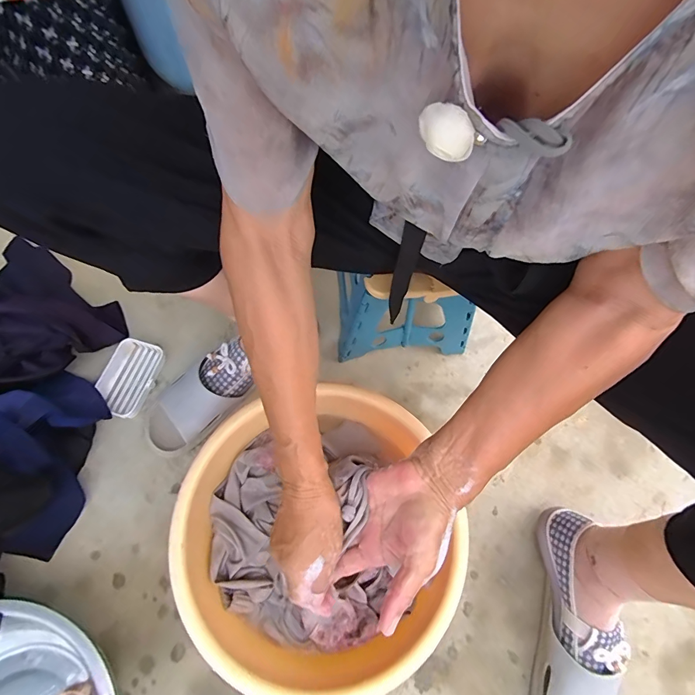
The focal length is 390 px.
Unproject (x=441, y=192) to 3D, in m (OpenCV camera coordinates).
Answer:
(0.063, -0.104, 0.260)

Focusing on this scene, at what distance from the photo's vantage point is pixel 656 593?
0.42 m

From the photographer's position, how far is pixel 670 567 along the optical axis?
39.7cm

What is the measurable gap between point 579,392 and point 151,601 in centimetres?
62.1

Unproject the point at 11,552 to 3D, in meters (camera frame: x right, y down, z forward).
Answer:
(-0.478, 0.291, 0.554)

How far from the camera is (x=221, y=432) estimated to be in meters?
0.53

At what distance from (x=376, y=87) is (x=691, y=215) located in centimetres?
17.4

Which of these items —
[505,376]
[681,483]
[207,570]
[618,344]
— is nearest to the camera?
[618,344]

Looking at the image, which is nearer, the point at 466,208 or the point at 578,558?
the point at 466,208

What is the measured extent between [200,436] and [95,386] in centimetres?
20.1

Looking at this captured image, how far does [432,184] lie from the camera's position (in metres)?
0.26

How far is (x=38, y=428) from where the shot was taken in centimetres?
56.8

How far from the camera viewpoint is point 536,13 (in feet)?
0.56

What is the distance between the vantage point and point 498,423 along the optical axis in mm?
330

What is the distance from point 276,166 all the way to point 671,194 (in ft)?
0.74

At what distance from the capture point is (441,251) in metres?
0.39

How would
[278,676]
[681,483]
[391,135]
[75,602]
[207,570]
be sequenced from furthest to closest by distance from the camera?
[681,483]
[75,602]
[207,570]
[278,676]
[391,135]

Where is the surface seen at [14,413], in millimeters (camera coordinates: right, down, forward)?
(-457, 91, 535)

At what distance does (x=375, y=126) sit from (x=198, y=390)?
51.0cm

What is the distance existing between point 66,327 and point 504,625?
79.4cm

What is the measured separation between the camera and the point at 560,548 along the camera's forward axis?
21.50 inches

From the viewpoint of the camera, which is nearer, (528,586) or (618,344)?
(618,344)

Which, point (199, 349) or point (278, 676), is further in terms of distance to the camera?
point (199, 349)
